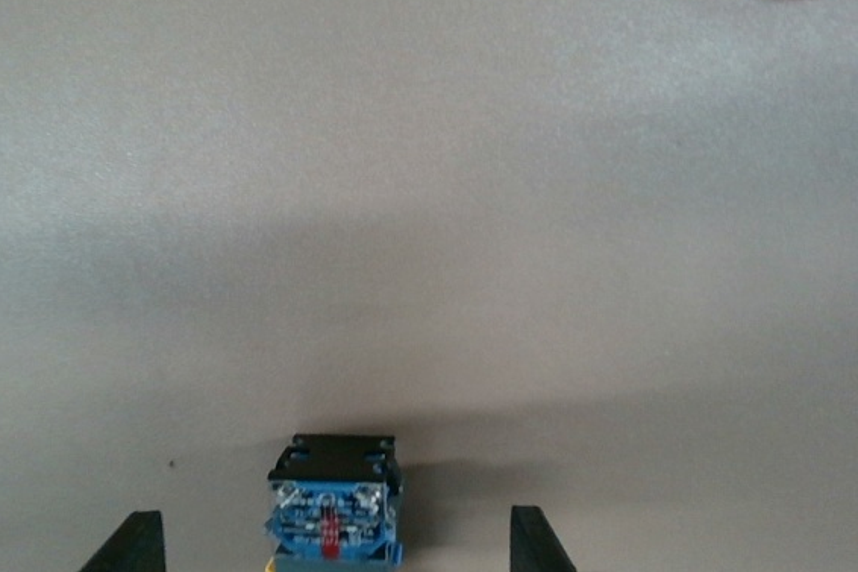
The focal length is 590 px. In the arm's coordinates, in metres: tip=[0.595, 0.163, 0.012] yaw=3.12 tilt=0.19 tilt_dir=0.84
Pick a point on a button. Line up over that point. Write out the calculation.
Button: pixel (331, 522)
Where the gripper would land: (340, 521)
Gap right in the picture ≈ -0.002 m
Gap up in the picture ≈ 0.002 m
Picture right, in the arm's axes = (cos(yaw), sin(yaw)) = (cos(3.12), sin(3.12)) = (-1.000, 0.022)
Picture up, in the arm's axes = (-sin(yaw), cos(yaw)) = (-0.022, -1.000)
Move = gap right × picture right + gap up × picture up = -0.002 × (-1.000, 0.022) + 0.002 × (-0.022, -1.000) = (0.002, -0.002) m
Target = tip + move = (0.595, 0.163) + (0.002, -0.002) = (0.597, 0.161) m
Length of the move = √(0.002² + (-0.002)²) = 0.003 m
Already lined up (within 0.02 m)? 0.003 < 0.02, so yes
